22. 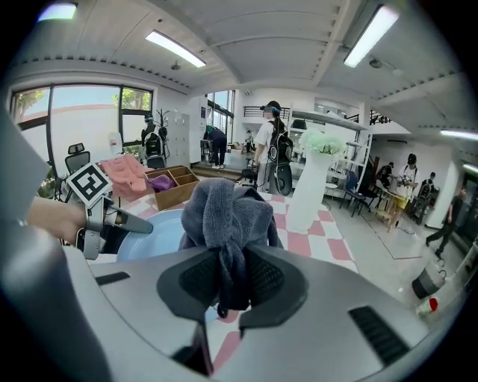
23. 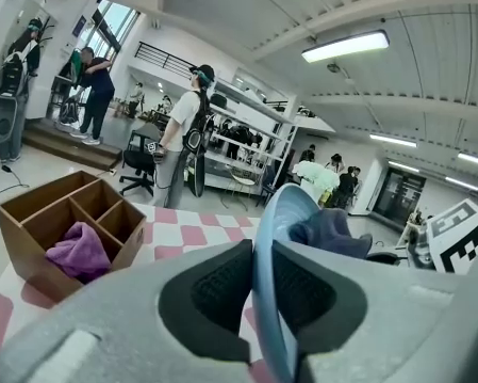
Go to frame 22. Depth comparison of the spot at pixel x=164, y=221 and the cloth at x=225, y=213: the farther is the spot at pixel x=164, y=221.
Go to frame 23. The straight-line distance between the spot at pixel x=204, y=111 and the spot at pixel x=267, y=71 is 2.558m.
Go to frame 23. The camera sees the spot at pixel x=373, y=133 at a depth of 3.193m.
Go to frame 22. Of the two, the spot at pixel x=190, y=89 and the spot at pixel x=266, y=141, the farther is the spot at pixel x=190, y=89.
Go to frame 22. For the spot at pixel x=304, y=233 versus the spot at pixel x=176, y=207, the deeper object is the spot at pixel x=176, y=207.
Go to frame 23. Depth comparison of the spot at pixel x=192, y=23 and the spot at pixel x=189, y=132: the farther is the spot at pixel x=192, y=23.
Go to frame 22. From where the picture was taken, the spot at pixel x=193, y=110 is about 3.507m away.
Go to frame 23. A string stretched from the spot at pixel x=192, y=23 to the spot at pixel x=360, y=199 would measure 6.491m.
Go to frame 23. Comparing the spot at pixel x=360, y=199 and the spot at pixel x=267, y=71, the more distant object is the spot at pixel x=360, y=199.
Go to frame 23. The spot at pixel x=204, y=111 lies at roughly 1.285m from the camera.
